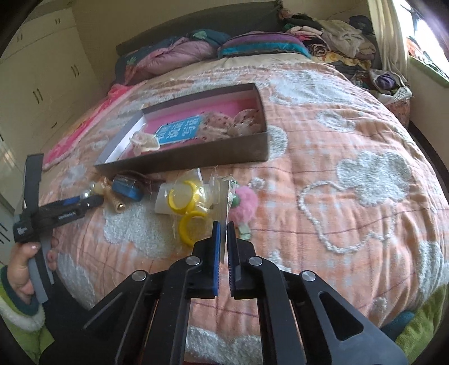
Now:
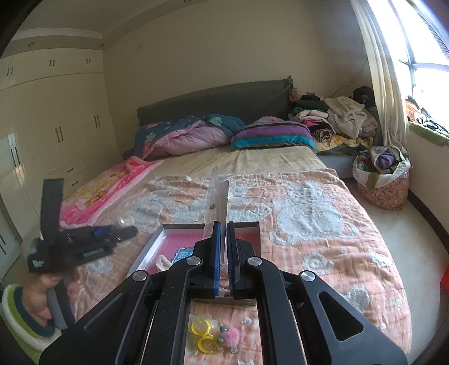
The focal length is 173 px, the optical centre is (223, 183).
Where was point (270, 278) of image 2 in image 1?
on the gripper
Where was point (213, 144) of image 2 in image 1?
[198, 57]
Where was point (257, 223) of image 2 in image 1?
[253, 85]
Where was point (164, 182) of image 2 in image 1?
[147, 90]
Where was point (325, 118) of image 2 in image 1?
[319, 35]
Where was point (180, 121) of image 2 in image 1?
[162, 41]
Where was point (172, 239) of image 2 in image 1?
[153, 122]
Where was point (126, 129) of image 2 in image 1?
[106, 69]
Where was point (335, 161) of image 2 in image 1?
hidden
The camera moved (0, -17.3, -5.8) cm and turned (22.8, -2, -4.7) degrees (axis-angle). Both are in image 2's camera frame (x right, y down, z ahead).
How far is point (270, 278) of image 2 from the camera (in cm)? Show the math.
In image 1: it moves with the camera, so can't triangulate
Depth by eye: about 6.5 cm
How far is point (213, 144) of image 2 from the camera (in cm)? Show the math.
In image 1: (198, 57)
Lens distortion: too large to triangulate
Depth by eye: about 142.9 cm
